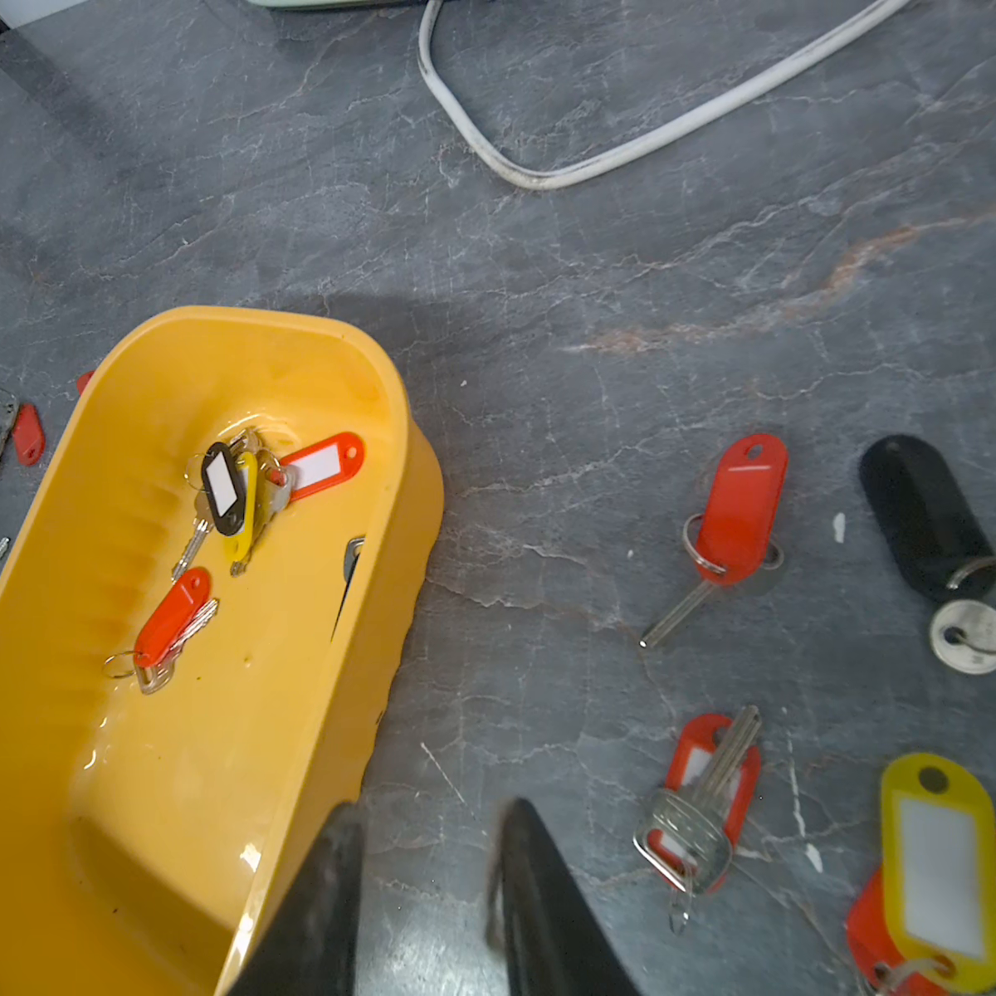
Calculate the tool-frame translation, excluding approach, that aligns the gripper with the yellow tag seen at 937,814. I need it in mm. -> right by 130 mm and down by 45 mm
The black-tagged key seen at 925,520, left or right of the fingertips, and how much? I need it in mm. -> right by 144 mm
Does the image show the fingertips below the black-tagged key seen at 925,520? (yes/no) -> yes
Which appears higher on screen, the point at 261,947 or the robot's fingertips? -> the robot's fingertips
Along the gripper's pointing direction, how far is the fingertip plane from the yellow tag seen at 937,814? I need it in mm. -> approximately 33 mm
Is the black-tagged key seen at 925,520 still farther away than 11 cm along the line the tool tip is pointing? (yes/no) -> no
